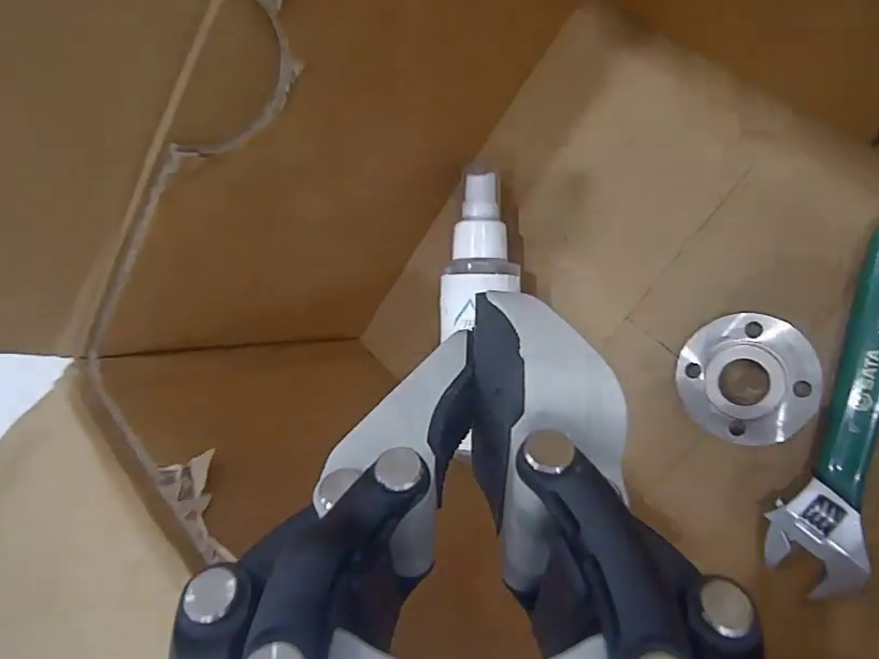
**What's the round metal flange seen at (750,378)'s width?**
0.057 m

